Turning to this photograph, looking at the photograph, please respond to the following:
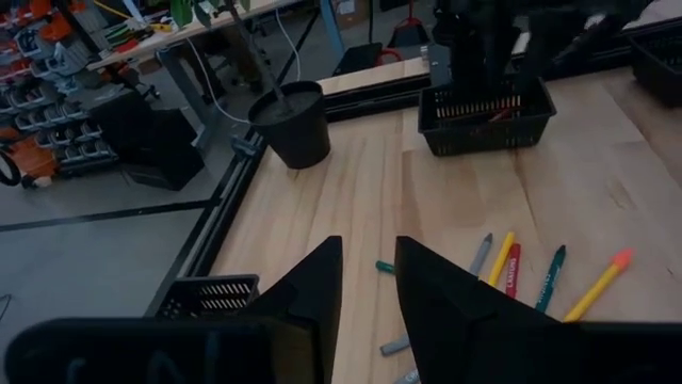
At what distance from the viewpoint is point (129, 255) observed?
1.950 meters

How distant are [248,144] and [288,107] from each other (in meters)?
0.126

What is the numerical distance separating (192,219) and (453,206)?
191.9cm

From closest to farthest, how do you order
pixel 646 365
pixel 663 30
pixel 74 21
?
pixel 646 365, pixel 663 30, pixel 74 21

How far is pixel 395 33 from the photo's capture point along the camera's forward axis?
283.4cm

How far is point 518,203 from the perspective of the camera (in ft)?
1.242

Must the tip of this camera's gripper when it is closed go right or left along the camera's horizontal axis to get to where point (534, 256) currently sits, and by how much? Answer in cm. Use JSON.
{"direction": "right", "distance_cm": 17.4}

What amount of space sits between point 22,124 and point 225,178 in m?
1.816

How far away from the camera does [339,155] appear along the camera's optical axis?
0.547m

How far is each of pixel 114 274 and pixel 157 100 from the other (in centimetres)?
217.7

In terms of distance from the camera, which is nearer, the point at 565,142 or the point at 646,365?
the point at 646,365

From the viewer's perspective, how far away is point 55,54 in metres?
2.175

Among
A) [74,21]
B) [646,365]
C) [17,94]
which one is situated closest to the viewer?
[646,365]

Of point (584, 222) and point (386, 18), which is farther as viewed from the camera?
point (386, 18)

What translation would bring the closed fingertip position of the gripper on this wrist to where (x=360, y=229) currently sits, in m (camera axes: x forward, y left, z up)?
(0.311, -0.011, -0.023)

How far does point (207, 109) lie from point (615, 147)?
2906 mm

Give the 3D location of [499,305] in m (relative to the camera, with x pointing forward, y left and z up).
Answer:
(0.063, -0.029, -0.020)

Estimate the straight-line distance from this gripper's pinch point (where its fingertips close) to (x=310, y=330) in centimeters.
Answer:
5.7

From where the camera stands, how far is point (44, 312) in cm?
180.5

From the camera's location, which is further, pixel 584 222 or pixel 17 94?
pixel 17 94

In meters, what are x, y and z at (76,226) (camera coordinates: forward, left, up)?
(2.358, 1.844, -0.215)

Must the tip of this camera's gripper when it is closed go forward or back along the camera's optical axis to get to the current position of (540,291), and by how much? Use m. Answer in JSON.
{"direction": "forward", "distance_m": 0.194}

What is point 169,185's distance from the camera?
90.25 inches

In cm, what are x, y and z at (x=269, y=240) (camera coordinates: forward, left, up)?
(45.4, 9.7, -5.9)

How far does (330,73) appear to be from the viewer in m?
2.806

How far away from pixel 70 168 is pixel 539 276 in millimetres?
3557

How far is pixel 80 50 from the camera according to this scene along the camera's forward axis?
2.251m
